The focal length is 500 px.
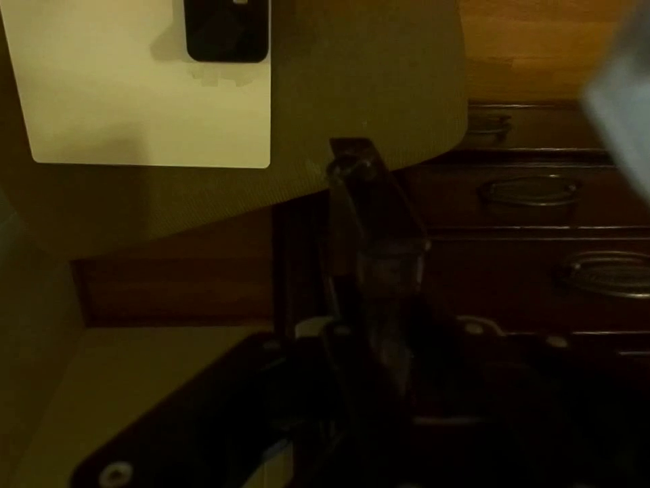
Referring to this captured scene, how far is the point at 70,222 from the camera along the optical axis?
0.445m

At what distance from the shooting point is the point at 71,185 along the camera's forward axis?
42.4 centimetres

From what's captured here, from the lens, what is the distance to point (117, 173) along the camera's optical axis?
0.421 metres

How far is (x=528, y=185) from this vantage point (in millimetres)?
522

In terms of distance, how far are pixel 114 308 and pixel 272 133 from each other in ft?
2.620

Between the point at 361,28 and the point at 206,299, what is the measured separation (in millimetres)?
787

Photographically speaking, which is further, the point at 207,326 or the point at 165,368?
the point at 207,326

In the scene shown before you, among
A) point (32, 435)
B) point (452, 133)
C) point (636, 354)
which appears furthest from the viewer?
point (32, 435)

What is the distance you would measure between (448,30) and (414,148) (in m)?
0.097

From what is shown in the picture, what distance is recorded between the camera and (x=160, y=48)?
37.2 cm

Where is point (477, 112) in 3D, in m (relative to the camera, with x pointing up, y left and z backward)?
(0.186, -0.214, -0.716)

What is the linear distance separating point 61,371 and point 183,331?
0.823ft

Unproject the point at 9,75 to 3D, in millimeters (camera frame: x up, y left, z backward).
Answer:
(133, 249, -377)

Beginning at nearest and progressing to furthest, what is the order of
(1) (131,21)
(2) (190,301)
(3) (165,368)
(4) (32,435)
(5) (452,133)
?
(1) (131,21), (5) (452,133), (4) (32,435), (3) (165,368), (2) (190,301)

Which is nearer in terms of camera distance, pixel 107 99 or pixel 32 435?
pixel 107 99

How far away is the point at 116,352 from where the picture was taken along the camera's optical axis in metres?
1.012

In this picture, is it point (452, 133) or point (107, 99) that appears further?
point (452, 133)

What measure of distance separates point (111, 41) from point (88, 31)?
0.017 metres

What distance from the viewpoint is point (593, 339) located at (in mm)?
321

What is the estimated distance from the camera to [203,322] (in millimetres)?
1090

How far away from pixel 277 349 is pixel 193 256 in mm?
936

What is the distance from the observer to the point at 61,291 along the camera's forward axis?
939 millimetres

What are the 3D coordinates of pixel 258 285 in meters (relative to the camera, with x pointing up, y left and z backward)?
(-0.089, 0.142, -1.056)
